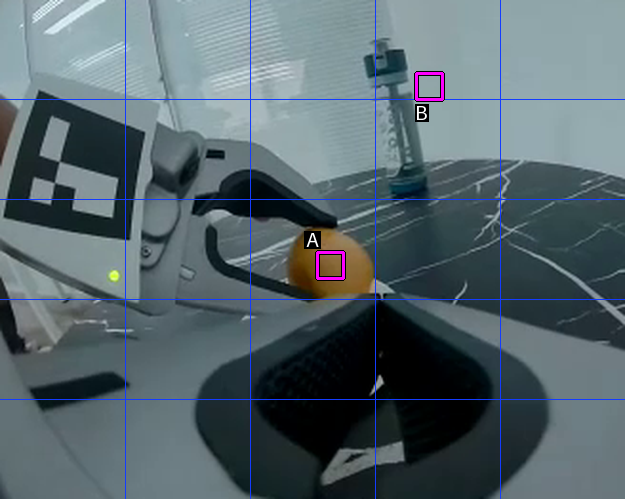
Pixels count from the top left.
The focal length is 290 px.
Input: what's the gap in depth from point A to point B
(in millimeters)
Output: 780mm
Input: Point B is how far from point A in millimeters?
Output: 1129mm
